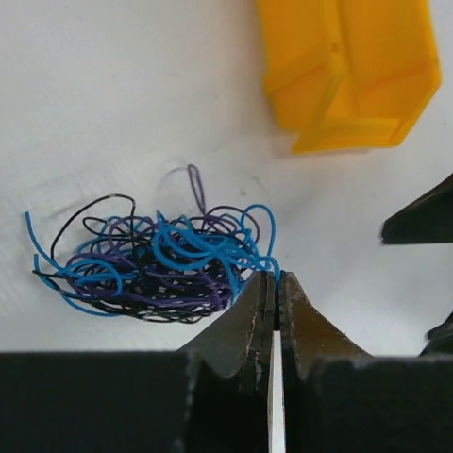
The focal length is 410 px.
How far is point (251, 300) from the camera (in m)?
0.110
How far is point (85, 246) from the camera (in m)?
0.228
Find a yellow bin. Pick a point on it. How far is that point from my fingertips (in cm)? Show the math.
Where the fingertips would meet: at (278, 281), depth ≈ 14.9 cm
Yellow bin: at (372, 51), depth ≈ 34.8 cm
Forward = object depth − fingertip depth = 34.8 − 14.9 = 19.9 cm
Right of the fingertips ≈ 7.8 cm
Down from the fingertips ≈ -17.1 cm
Distance = √(forward² + right² + down²) = √(19.9² + 7.8² + (-17.1)²) = 27.4 cm
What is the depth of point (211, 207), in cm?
27.6
